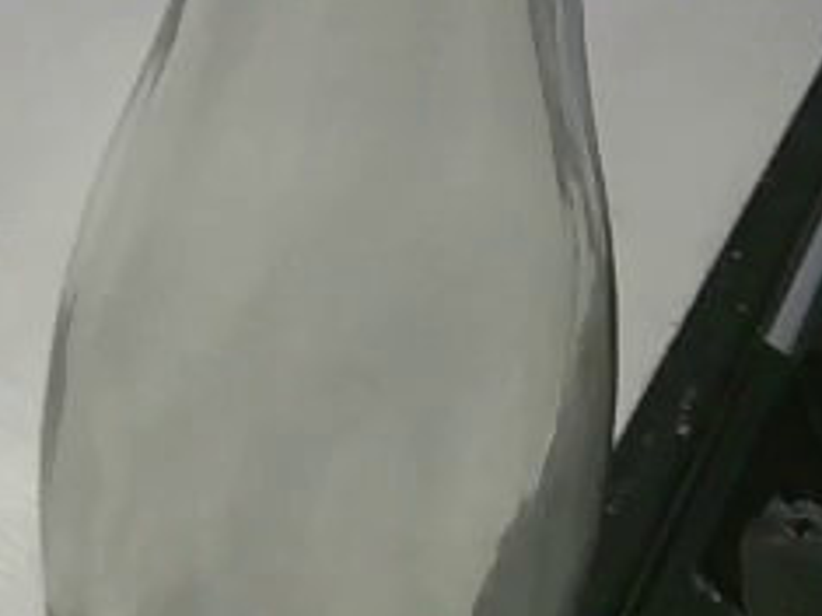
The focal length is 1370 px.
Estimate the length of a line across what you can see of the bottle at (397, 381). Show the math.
Actual span ≈ 7.2 cm
Opposite edges: (50, 381), (613, 381)
Apparent span = 613 - 50 = 563 px
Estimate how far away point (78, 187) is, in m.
0.433
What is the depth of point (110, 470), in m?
0.167
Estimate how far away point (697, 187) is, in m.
0.556
